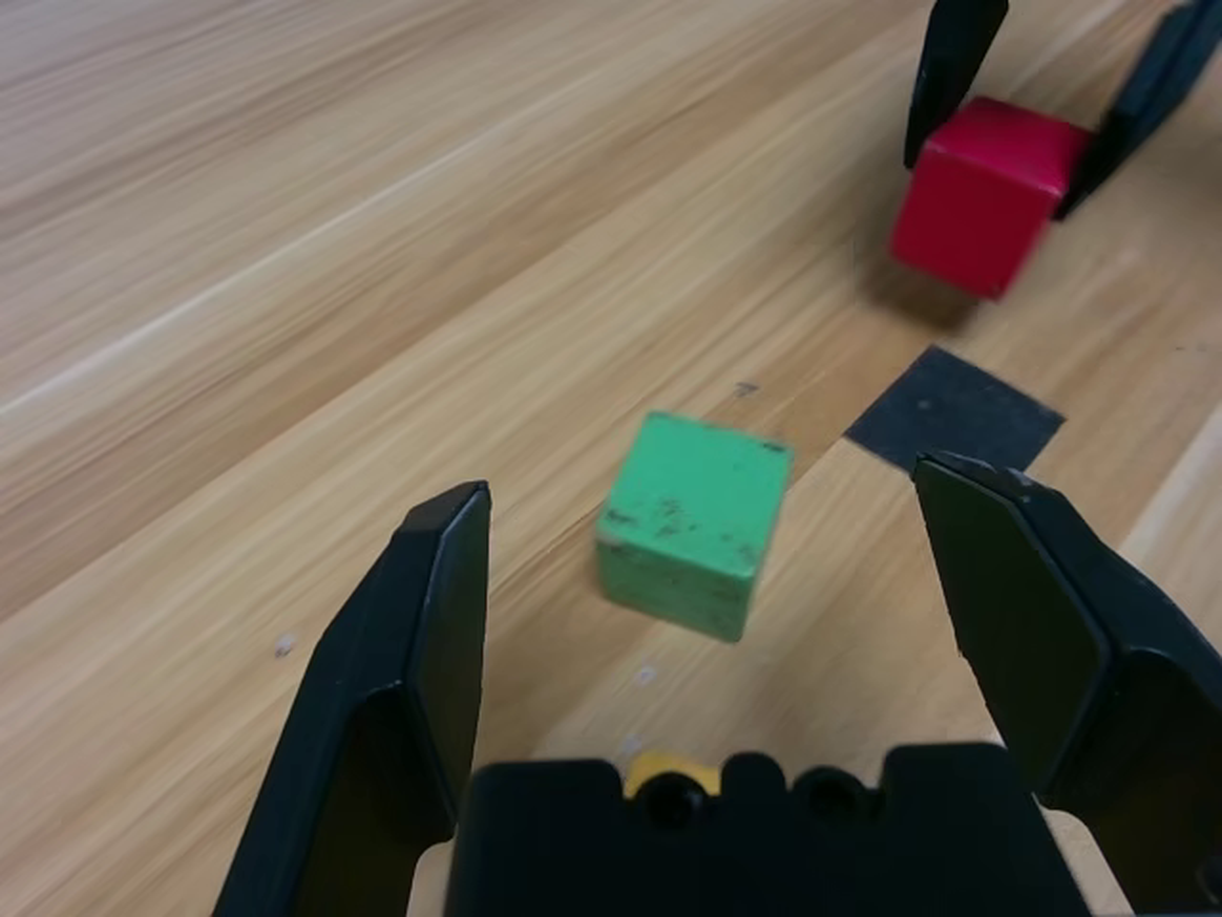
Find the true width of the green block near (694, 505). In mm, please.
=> Best guess: 38 mm.
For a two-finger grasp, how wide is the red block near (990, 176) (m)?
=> My estimate is 0.039 m.
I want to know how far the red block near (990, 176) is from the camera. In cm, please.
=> About 20.8 cm from the camera.
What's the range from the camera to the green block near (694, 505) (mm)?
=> The depth is 174 mm.
